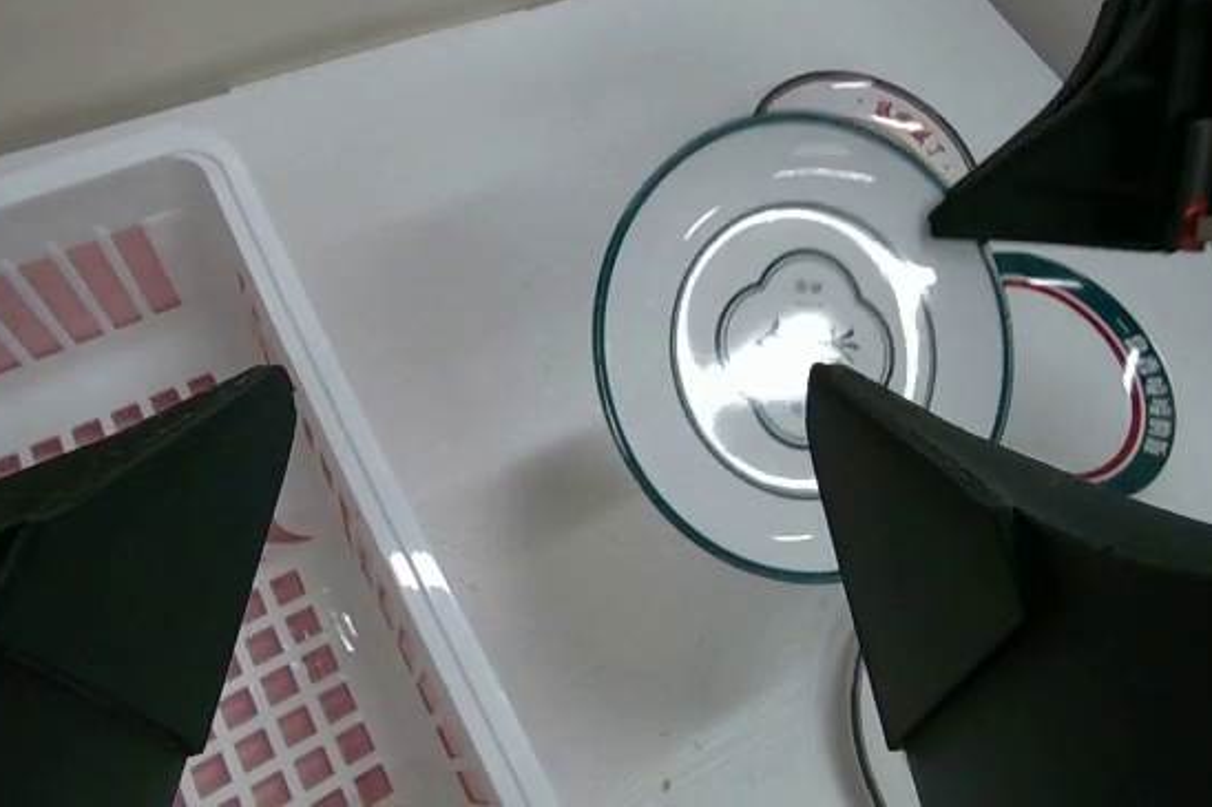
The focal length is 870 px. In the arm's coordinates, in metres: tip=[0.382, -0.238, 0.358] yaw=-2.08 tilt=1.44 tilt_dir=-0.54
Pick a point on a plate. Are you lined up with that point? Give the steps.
Plate: pixel (775, 253)
Going straight down, the gripper lands at: (456, 665)
Gap right in the image ~ 0.108 m
Gap up in the image ~ 0.124 m
Image right, in the arm's axes = (cos(yaw), sin(yaw)) = (cos(-2.08), sin(-2.08)) = (-0.487, -0.873)
Image up, in the arm's axes = (-sin(yaw), cos(yaw)) = (0.873, -0.487)
Move = gap right * image right + gap up * image up = 0.108 * (-0.487, -0.873) + 0.124 * (0.873, -0.487) = (0.056, -0.155) m
Goal = tip + move = (0.382, -0.238) + (0.056, -0.155) = (0.438, -0.393) m
Length of the move = sqrt(0.056**2 + (-0.155)**2) = 0.165 m
Lined up (within 0.02 m)? 0.165 >= 0.02, so no
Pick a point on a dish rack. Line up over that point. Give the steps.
Dish rack: pixel (56, 299)
Going straight down, the gripper lands at: (456, 665)
Gap right in the image ~ -0.202 m
Gap up in the image ~ 0.147 m
Image right, in the arm's axes = (cos(yaw), sin(yaw)) = (cos(-2.08), sin(-2.08)) = (-0.487, -0.873)
Image up, in the arm's axes = (-sin(yaw), cos(yaw)) = (0.873, -0.487)
Move = gap right * image right + gap up * image up = -0.202 * (-0.487, -0.873) + 0.147 * (0.873, -0.487) = (0.227, 0.105) m
Goal = tip + move = (0.382, -0.238) + (0.227, 0.105) = (0.609, -0.133) m
Length of the move = sqrt(0.227**2 + 0.105**2) = 0.250 m
Lined up before the move (within 0.02 m)? 0.250 >= 0.02, so no
